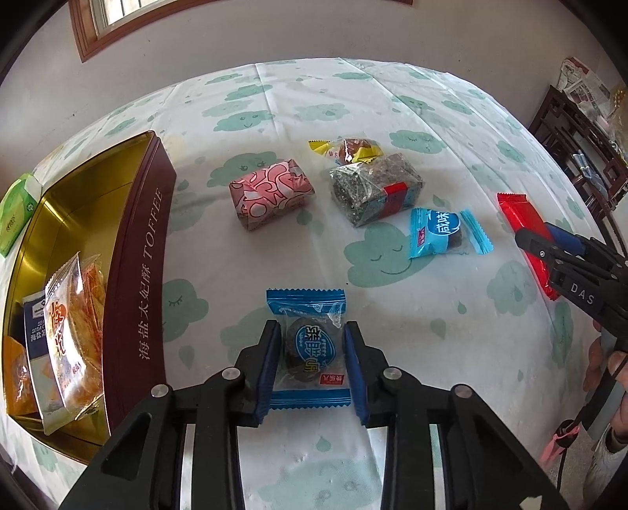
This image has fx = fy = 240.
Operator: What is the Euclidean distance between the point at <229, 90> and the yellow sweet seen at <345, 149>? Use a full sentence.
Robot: In the real scene, the point at <229, 90> and the yellow sweet seen at <345, 149> are separated by 10.1 inches, point to point.
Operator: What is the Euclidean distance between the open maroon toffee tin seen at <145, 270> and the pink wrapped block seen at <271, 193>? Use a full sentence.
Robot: In the real scene, the open maroon toffee tin seen at <145, 270> and the pink wrapped block seen at <271, 193> are separated by 3.6 inches, point to point.
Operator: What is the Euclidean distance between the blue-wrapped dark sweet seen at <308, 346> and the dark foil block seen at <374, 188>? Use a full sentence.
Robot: In the real scene, the blue-wrapped dark sweet seen at <308, 346> and the dark foil block seen at <374, 188> are separated by 4.0 inches, point to point.
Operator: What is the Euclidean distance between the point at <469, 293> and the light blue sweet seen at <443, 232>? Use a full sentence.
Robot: In the real scene, the point at <469, 293> and the light blue sweet seen at <443, 232> are separated by 1.9 inches, point to point.
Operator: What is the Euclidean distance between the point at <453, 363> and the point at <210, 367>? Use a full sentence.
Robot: In the real scene, the point at <453, 363> and the point at <210, 367> are separated by 5.5 inches, point to point.
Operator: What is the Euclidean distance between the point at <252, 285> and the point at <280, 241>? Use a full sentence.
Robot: In the real scene, the point at <252, 285> and the point at <280, 241> are separated by 1.4 inches, point to point.
